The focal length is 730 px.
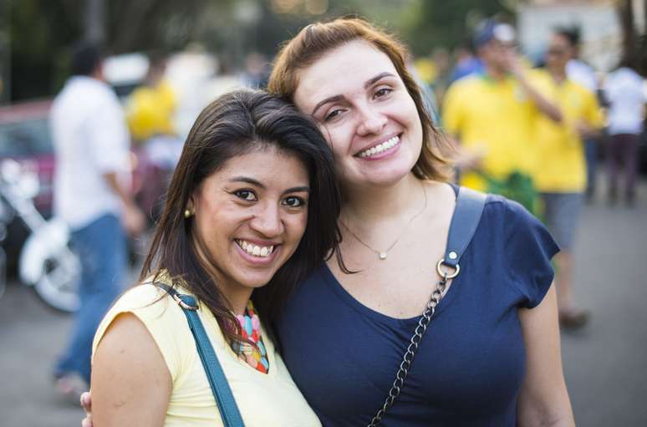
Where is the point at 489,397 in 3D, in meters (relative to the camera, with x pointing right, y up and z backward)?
(0.46, -0.51, -2.01)

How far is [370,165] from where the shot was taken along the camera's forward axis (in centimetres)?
214

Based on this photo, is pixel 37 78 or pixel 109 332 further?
pixel 37 78

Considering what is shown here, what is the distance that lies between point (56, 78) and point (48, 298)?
1455 centimetres

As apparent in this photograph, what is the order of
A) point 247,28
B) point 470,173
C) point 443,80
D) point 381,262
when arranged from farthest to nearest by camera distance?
point 247,28 → point 443,80 → point 470,173 → point 381,262

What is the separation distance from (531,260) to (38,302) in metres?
6.14

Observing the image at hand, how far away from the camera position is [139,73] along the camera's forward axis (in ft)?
46.5

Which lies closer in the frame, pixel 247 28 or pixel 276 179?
pixel 276 179

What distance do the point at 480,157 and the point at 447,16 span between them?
35514mm

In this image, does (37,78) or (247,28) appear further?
(247,28)

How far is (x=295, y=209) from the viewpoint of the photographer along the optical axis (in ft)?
6.82

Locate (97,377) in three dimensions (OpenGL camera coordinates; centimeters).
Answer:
(-55, -40, -176)

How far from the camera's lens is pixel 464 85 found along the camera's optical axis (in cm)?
581

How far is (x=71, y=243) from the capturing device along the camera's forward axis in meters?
6.93

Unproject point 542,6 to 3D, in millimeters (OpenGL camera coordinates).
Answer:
(2152, 2034, -7129)

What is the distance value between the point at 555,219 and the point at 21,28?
17668 millimetres

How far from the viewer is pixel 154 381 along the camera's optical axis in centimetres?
175

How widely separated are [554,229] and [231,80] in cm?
826

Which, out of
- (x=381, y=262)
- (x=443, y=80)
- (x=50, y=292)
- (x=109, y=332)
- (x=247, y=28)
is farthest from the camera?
(x=247, y=28)

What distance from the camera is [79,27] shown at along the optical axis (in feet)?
70.5

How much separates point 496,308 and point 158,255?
99 cm

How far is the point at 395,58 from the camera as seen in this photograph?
228 cm

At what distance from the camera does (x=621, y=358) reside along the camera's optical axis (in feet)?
17.5
